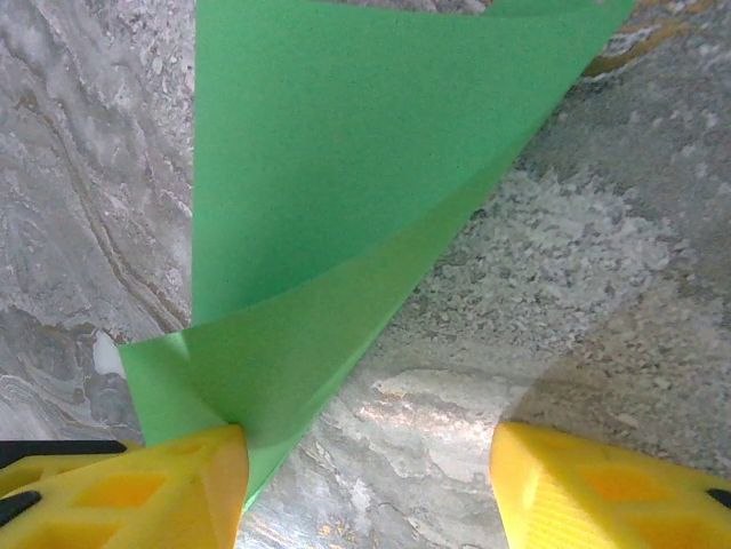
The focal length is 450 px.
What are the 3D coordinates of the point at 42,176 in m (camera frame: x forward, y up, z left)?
(0.154, 0.034, 0.113)

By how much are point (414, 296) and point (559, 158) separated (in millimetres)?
39

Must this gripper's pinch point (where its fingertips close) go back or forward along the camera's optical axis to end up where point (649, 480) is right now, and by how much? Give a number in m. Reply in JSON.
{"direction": "back", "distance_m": 0.027}

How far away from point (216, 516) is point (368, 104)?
0.265ft

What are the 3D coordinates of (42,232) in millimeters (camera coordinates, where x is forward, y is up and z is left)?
(162, 16, 119)

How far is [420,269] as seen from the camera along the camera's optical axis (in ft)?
0.30

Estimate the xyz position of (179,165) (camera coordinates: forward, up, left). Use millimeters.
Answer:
(121, 30, 51)

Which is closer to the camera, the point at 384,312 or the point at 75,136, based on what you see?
the point at 384,312

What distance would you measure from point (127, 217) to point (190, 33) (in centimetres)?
5.9

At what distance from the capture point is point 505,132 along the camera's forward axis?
0.259ft

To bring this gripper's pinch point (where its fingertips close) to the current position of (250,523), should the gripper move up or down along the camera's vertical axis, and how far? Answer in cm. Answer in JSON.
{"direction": "down", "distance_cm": 4.4}

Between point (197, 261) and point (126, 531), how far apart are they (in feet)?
0.26

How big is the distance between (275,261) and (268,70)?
0.04 metres

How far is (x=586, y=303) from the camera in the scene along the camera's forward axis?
0.08 meters

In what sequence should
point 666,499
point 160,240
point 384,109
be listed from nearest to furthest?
point 666,499, point 384,109, point 160,240

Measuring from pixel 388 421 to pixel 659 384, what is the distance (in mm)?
56

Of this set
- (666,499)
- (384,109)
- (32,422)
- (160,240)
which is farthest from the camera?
(32,422)

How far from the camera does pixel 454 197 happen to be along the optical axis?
0.281ft

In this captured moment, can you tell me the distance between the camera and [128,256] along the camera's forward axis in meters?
0.14

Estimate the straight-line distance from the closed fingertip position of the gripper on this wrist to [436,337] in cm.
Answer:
2.6

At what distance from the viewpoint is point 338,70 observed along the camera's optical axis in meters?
0.09

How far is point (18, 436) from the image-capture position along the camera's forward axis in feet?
0.70

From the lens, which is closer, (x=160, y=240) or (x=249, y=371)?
(x=249, y=371)

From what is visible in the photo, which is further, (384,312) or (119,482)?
(384,312)

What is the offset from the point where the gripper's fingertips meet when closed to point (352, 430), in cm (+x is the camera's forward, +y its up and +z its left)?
(1.9, -0.4, 0.5)

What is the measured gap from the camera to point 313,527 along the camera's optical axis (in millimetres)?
127

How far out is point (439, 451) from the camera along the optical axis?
10.1 cm
